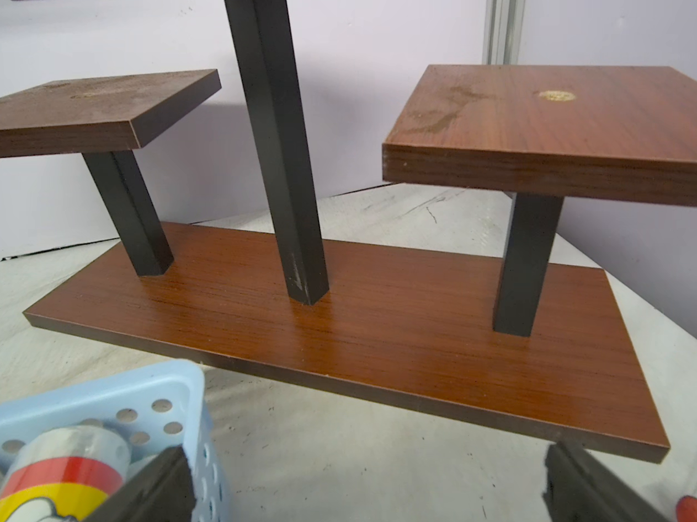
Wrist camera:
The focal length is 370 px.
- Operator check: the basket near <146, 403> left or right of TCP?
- Left.
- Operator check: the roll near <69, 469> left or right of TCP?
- Left.
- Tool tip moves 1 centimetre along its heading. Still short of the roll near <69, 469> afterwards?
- Yep.
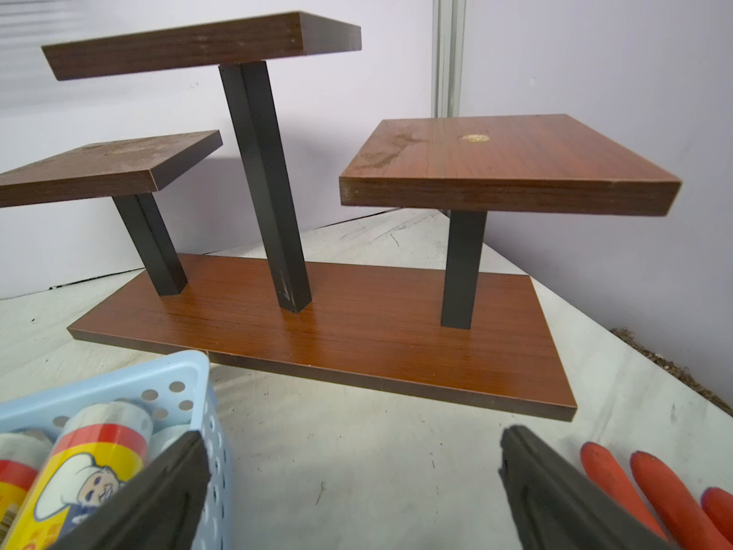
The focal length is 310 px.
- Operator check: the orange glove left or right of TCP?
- Right.
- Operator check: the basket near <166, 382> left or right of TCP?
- Left.
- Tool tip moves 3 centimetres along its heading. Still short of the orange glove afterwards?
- Nope.
